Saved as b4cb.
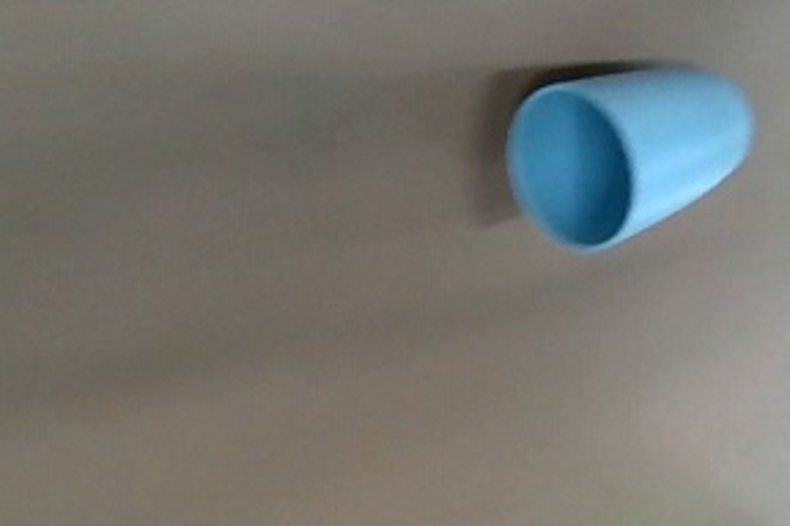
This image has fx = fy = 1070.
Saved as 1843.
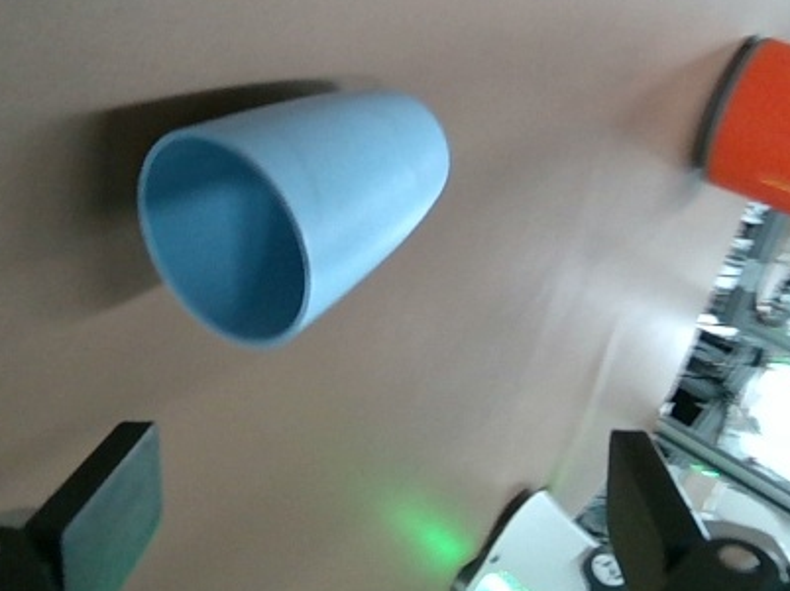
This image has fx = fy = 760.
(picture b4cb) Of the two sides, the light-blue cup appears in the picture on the right.
